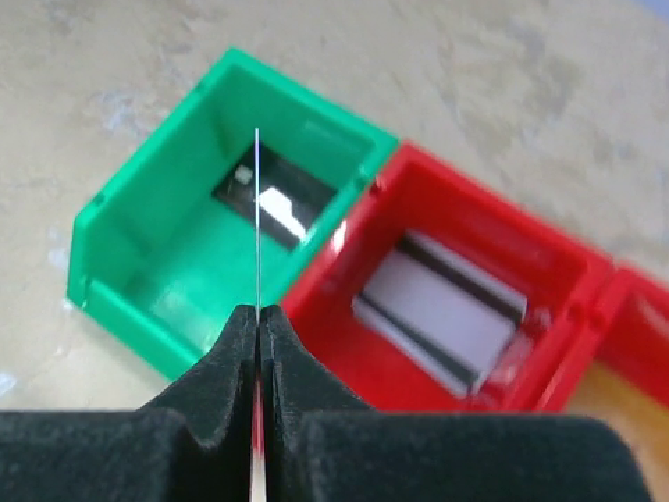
Of the right or left border of the picture, which does the green bin near (149, 264) sit away from? -> Right.
With 12 o'clock as straight ahead, which is closer to the direction of the green bin near (149, 264) for a viewer in front of the camera looking back at it: 3 o'clock or 9 o'clock? -> 3 o'clock.
If a robot used the thin credit card near (288, 187)'s position as its estimate of where the pale striped card near (441, 314) is, which way would that estimate be off in the image, right or left? -> Left.
Which way, left or right, should you tell someone standing in front of the camera and facing it to turn so the pale striped card near (441, 314) is straight ahead? -> Left.
